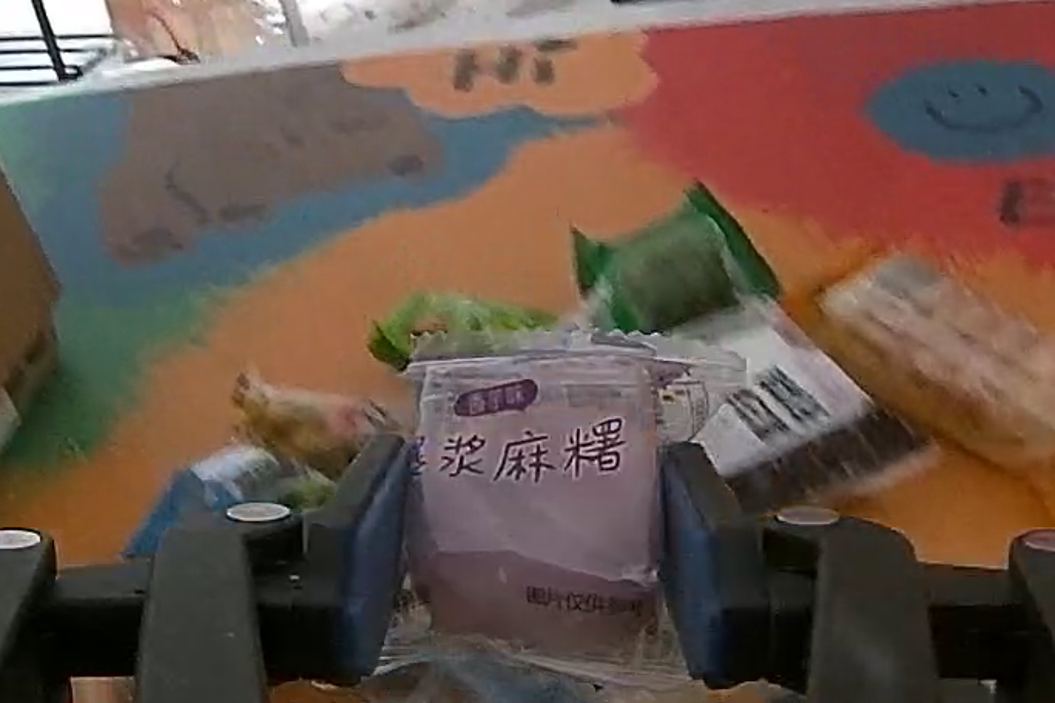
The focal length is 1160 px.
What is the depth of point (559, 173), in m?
0.457
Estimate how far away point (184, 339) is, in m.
0.399
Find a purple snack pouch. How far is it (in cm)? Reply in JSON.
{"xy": [529, 537], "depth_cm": 12.8}
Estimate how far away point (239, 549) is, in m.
0.091
